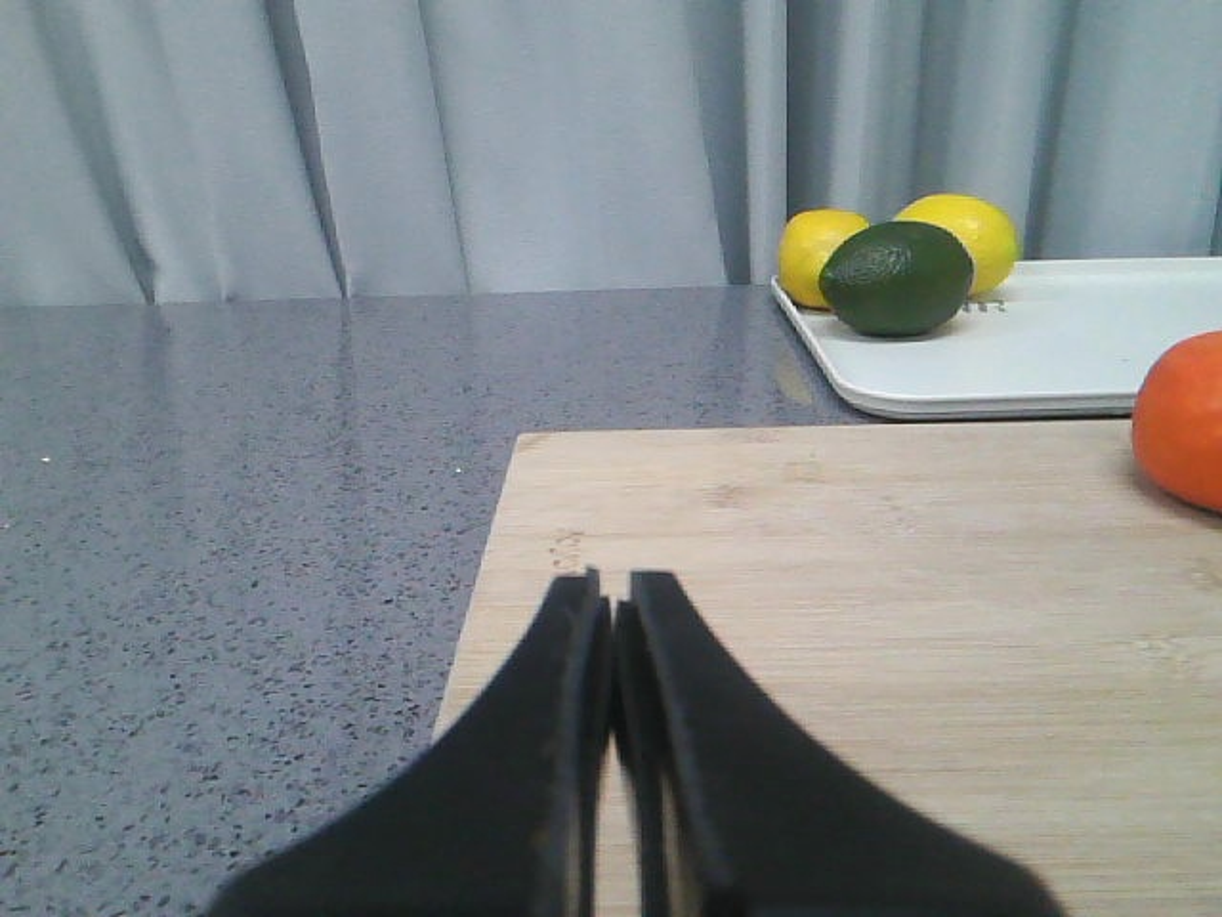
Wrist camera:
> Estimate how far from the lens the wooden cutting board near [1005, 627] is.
approximately 25.1 centimeters
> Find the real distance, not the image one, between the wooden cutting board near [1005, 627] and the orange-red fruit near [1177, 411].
approximately 10.5 centimeters
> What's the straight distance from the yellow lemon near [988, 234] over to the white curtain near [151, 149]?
approximately 55.7 centimeters
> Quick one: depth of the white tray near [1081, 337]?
approximately 53.4 centimeters
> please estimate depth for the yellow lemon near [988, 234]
approximately 58.0 centimeters
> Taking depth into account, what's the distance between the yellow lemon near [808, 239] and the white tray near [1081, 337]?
approximately 16.6 centimeters
